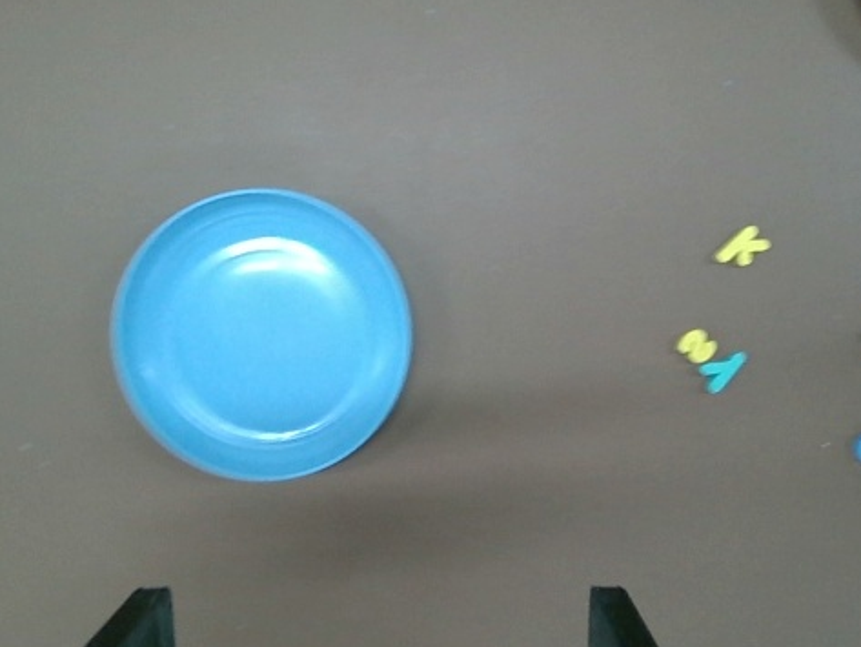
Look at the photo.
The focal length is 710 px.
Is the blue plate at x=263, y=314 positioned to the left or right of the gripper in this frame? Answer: left
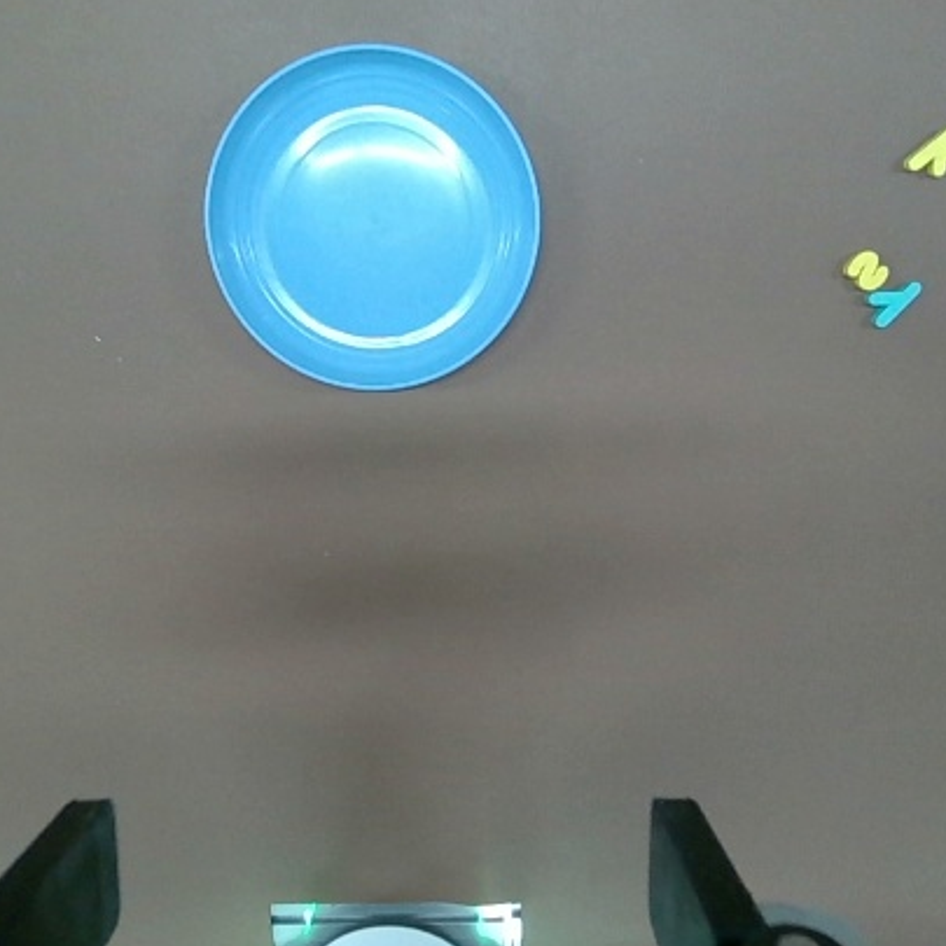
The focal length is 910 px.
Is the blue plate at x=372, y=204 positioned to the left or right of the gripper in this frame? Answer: left
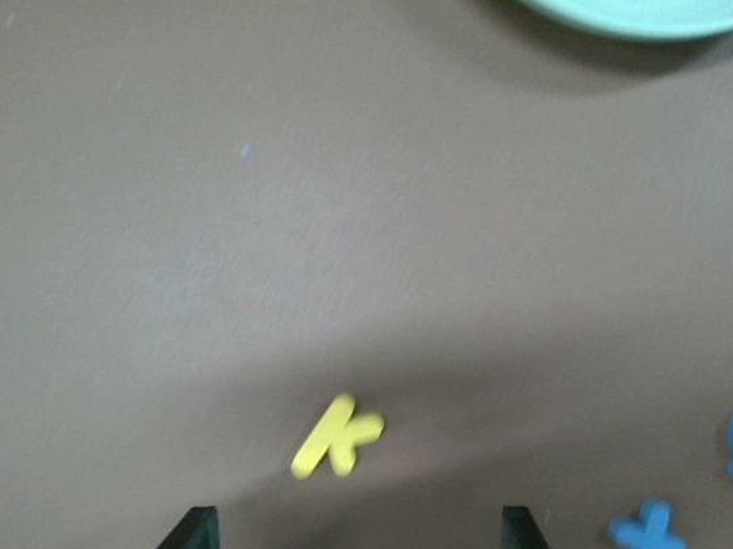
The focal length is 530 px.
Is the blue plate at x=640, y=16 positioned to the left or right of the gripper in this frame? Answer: right
